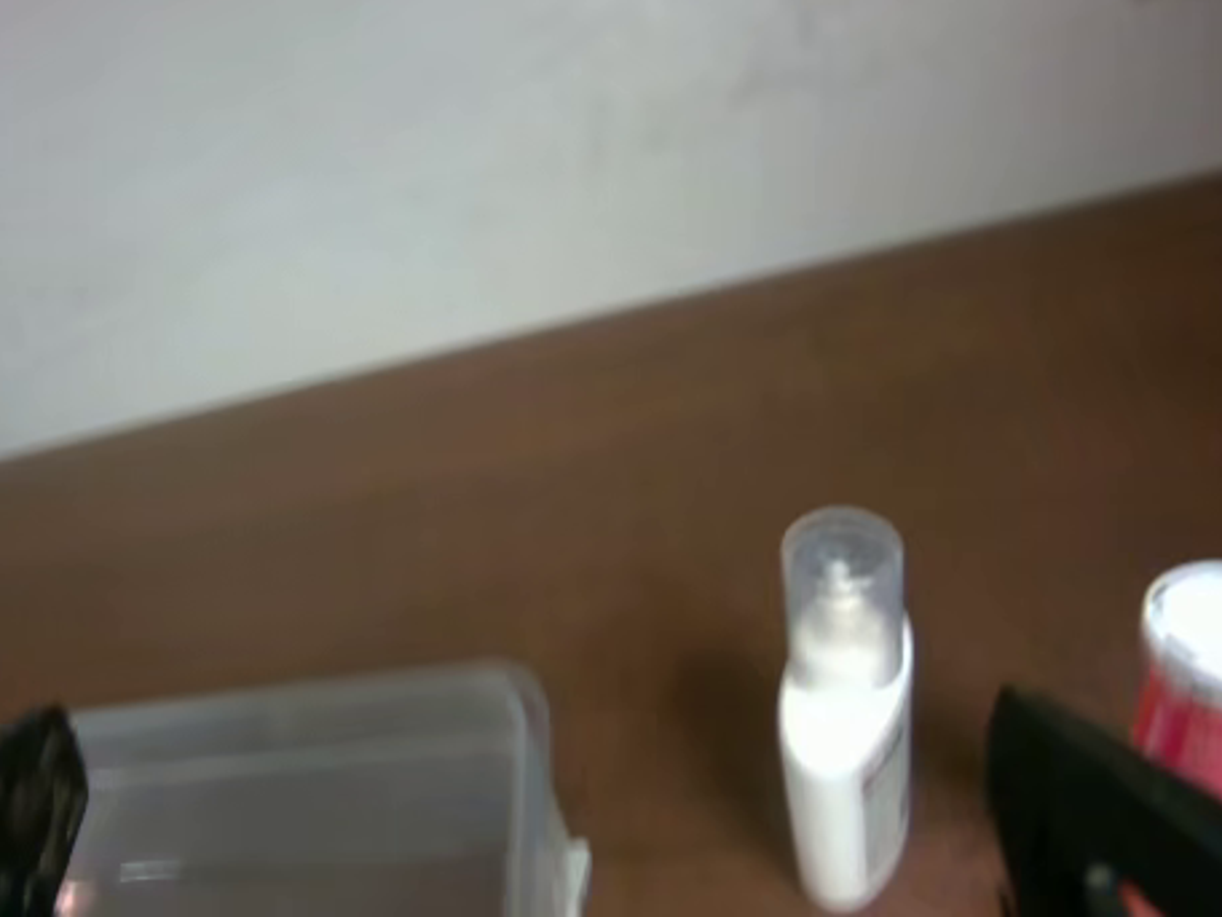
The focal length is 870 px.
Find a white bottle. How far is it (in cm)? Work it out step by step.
Pixel: (842, 556)
Edge pixels: (780, 708), (906, 710)
Apparent size = sqrt((906 - 780)^2 + (710 - 708)^2) = 126 px
Actual size ≈ 3.4 cm
Distance = focal length * actual size / apparent size = 870 * 3.4 / 126 = 23.5 cm
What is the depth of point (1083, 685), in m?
0.32
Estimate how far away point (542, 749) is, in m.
0.26
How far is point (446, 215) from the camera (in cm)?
60.8
